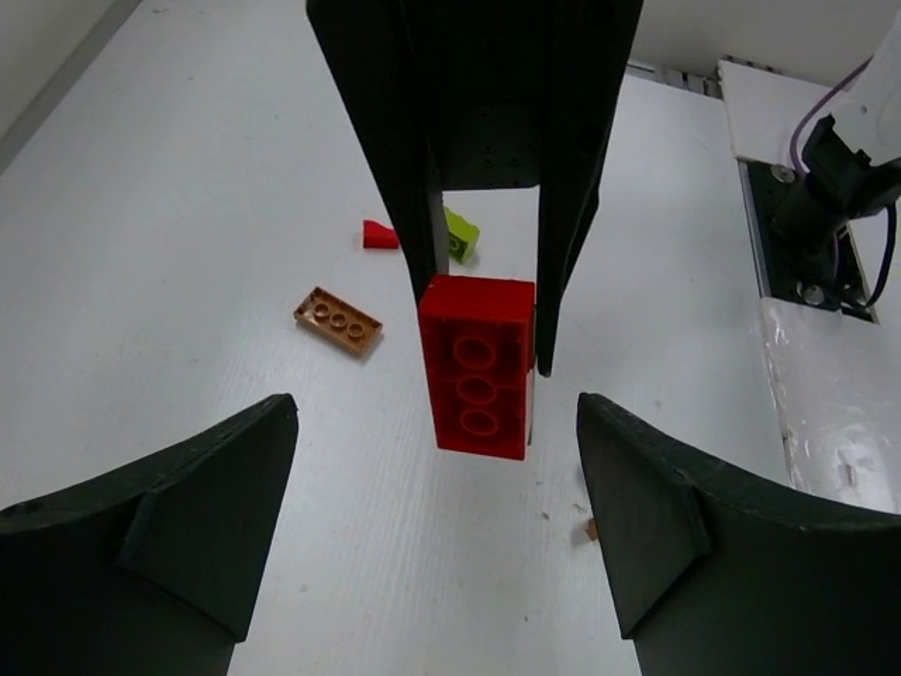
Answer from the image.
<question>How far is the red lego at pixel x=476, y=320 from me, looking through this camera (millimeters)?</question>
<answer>155</answer>
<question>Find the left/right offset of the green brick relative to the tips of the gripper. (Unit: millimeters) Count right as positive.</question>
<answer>+13</answer>
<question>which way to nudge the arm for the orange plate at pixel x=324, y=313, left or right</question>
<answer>left</answer>
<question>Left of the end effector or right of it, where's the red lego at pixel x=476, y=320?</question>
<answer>right</answer>
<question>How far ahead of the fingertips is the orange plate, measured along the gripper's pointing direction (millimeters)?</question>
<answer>219</answer>
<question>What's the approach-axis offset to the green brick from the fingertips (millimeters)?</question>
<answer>298</answer>
